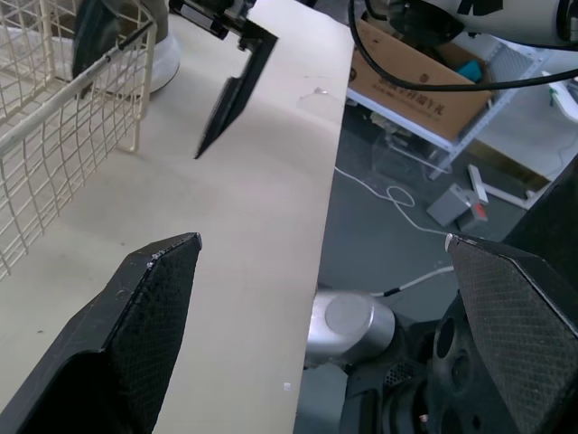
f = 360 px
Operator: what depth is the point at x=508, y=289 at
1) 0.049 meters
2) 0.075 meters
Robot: 2
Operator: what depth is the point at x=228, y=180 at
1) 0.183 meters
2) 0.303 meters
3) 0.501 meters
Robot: 2
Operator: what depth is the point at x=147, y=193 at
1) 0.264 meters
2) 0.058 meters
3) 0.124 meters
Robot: 1
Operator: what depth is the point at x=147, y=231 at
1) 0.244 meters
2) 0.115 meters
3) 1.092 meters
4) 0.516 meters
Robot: 1
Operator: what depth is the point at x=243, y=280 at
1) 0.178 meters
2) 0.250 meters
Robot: 2
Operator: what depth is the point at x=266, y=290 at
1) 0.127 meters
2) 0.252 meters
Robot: 2
